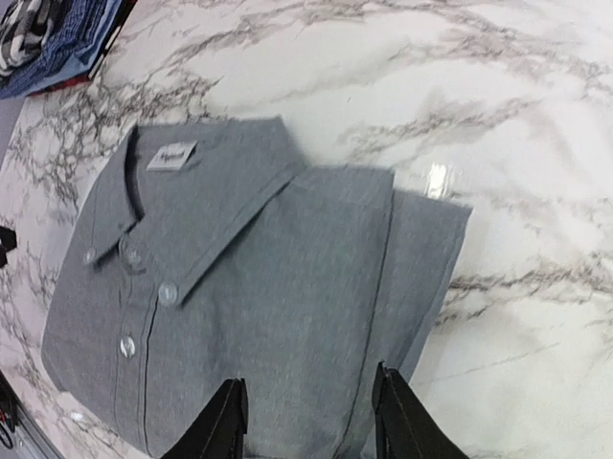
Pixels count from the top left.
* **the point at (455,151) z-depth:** 6.7 in
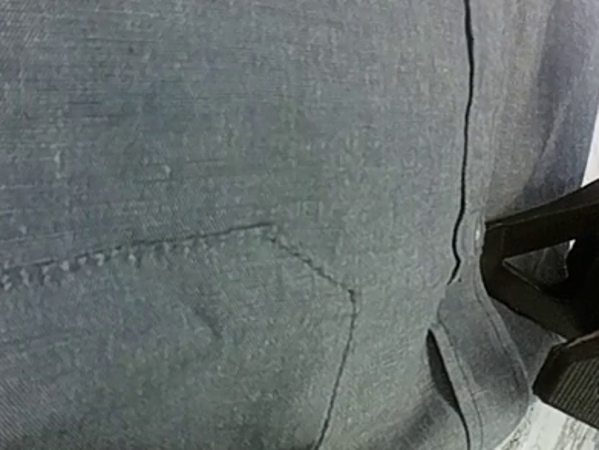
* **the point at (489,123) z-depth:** 5.1 in
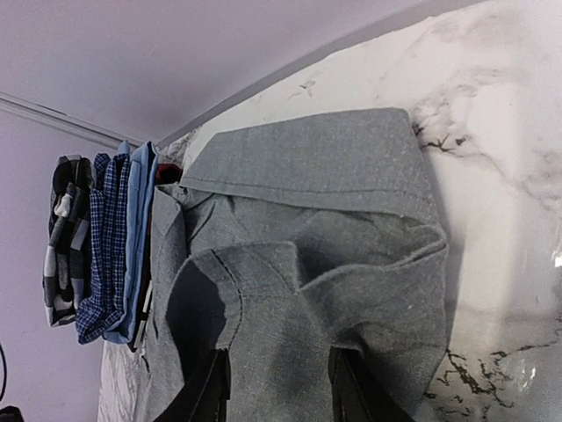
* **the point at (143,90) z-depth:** 13.1 in
